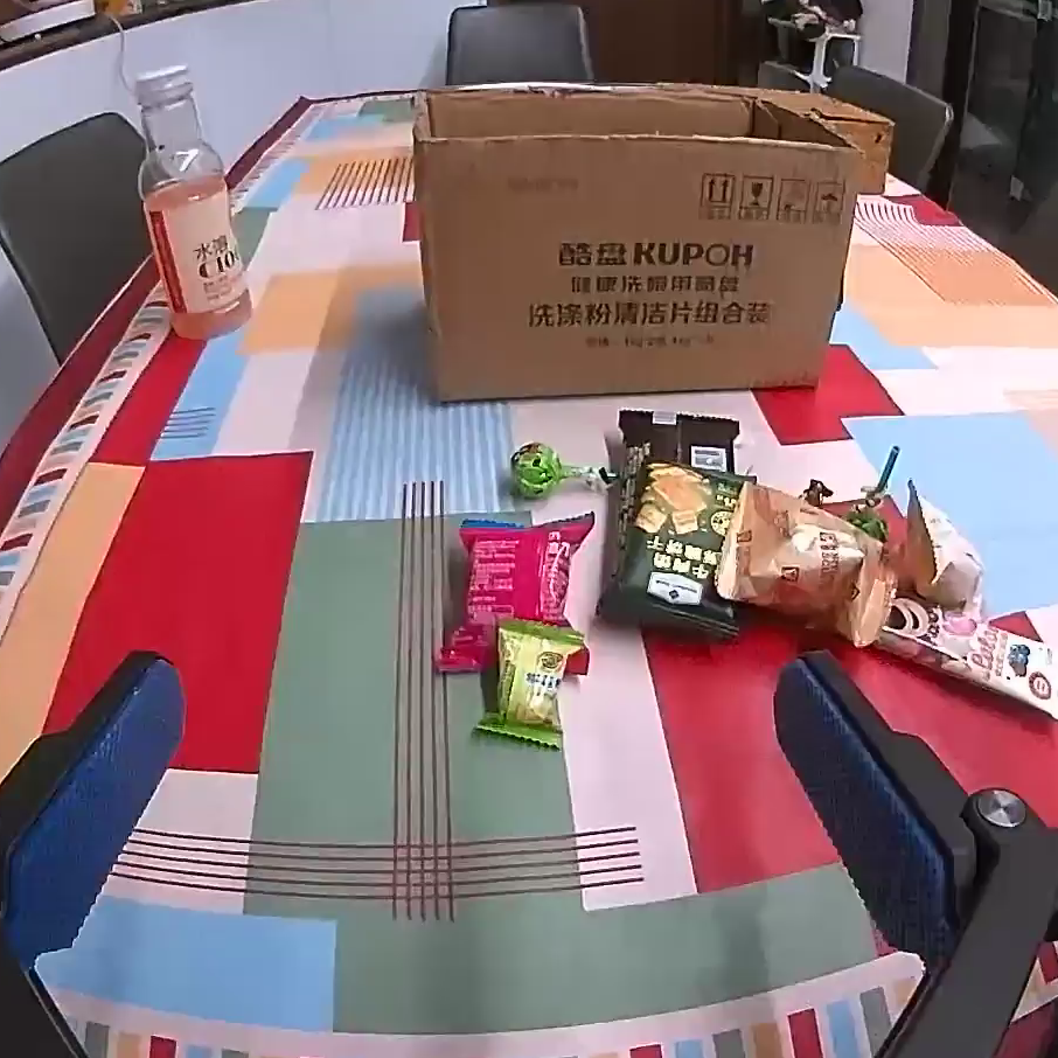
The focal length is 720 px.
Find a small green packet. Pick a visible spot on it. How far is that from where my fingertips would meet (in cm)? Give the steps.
Where the fingertips would meet: at (477, 640), depth ≈ 13.1 cm
Small green packet: at (531, 682), depth ≈ 24.4 cm
Ahead = object depth - fingertip depth = 24.4 - 13.1 = 11.3 cm
Right of the fingertips ≈ 1.9 cm
Down from the fingertips ≈ 4.6 cm
Distance = sqrt(ahead^2 + right^2 + down^2) = sqrt(11.3^2 + 1.9^2 + 4.6^2) = 12.3 cm
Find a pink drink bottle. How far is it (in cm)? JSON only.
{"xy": [193, 221], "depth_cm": 43.9}
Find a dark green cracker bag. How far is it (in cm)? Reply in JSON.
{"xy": [669, 554], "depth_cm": 27.4}
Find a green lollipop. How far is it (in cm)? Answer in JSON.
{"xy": [531, 468], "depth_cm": 32.9}
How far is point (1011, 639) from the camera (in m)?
0.237
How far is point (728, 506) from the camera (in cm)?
29.3
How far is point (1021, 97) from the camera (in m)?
1.300
